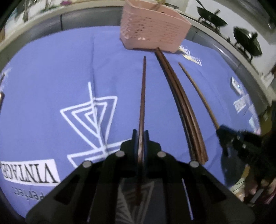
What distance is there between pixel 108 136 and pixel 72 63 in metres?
0.16

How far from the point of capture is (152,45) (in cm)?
22.3

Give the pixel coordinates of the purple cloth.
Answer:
[51, 68]

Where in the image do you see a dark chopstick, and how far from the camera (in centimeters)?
(142, 96), 15.9 centimeters

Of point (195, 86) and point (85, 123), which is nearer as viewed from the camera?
point (85, 123)

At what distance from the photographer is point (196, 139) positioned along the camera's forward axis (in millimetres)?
136

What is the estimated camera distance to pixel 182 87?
18.1 centimetres

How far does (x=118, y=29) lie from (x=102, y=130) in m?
0.36

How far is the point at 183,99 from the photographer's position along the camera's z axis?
0.547 ft

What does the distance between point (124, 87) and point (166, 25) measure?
17.6 centimetres

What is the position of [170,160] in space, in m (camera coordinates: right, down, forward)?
(0.023, 0.039, 0.072)

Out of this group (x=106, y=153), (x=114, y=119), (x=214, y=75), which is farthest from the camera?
(x=214, y=75)

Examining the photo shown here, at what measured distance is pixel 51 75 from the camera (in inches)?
5.37

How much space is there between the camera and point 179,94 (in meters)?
0.17

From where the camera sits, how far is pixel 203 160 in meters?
0.12

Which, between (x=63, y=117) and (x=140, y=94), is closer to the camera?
(x=63, y=117)

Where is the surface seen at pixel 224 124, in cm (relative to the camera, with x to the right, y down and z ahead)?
(18.8, 3.3, 17.9)

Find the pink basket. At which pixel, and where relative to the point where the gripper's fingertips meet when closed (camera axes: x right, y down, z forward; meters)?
[153,34], offset (0.031, -0.204, 0.066)

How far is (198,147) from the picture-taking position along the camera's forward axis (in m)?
0.13

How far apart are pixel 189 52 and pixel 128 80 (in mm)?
294
